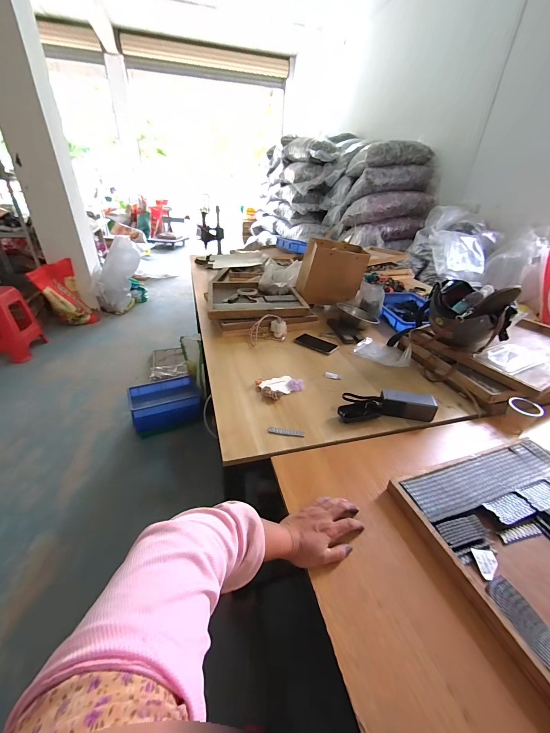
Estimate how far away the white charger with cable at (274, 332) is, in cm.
108.5
